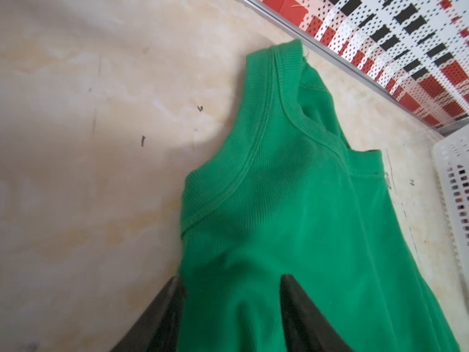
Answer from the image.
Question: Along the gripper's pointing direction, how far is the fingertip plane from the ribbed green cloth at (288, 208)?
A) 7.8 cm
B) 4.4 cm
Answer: B)

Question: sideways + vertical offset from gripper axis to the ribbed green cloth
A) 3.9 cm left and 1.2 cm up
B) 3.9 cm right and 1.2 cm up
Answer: B)

